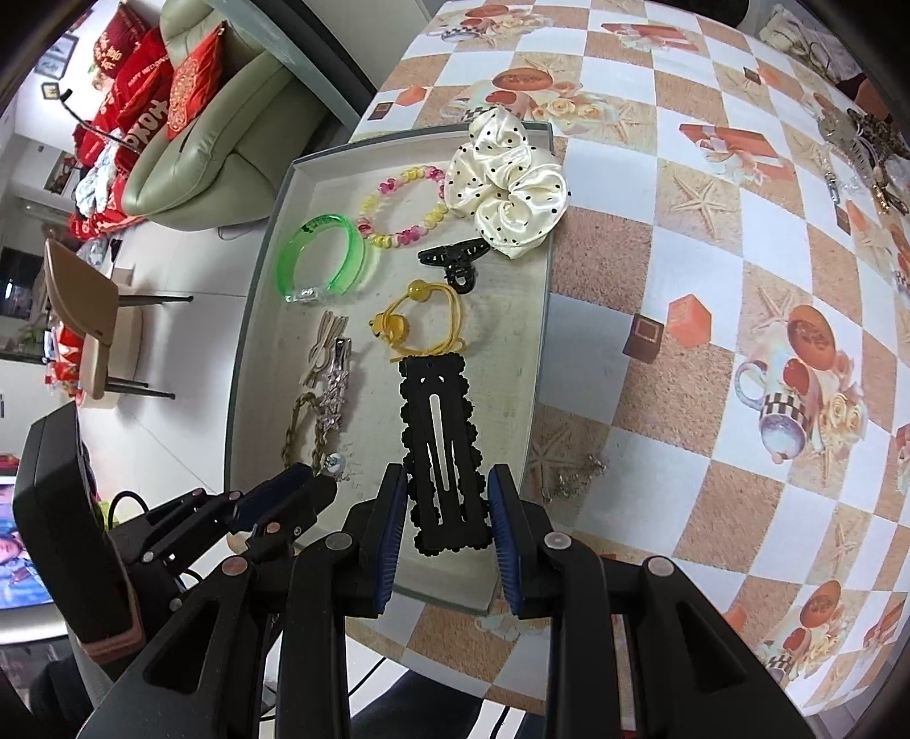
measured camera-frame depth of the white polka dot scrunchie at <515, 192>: 16 centimetres.
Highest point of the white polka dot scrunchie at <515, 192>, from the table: 6 centimetres.
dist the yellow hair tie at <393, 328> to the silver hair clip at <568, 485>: 14 centimetres.
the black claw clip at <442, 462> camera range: 14 centimetres.
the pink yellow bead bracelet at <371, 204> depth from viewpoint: 23 centimetres.
